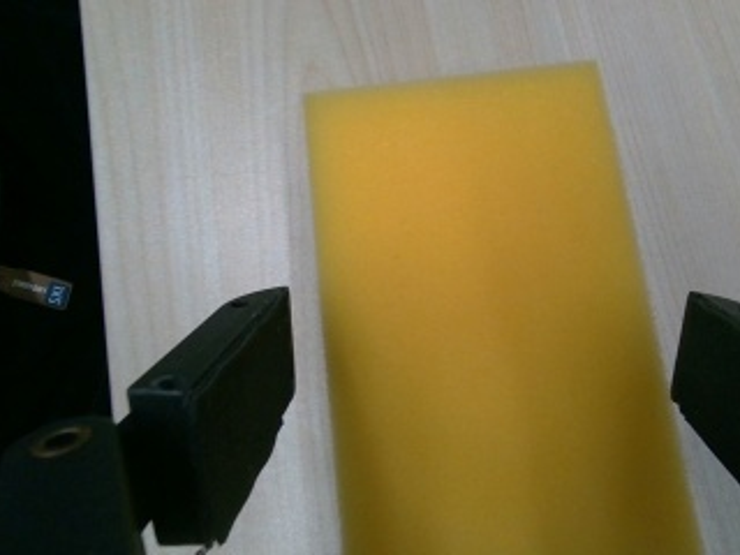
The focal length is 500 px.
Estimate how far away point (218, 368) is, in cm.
6.8
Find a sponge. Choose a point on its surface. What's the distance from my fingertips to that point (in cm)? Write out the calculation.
Where the fingertips would meet: at (473, 306), depth ≈ 11.2 cm
Sponge: at (507, 456), depth ≈ 11.2 cm
Ahead = object depth − fingertip depth = 11.2 − 11.2 = 0.0 cm
Right of the fingertips ≈ 0.8 cm
Down from the fingertips ≈ 3.4 cm
Total distance = √(ahead² + right² + down²) = √(0.0² + 0.8² + 3.4²) = 3.5 cm
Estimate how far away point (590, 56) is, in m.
0.155
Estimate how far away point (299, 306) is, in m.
0.139
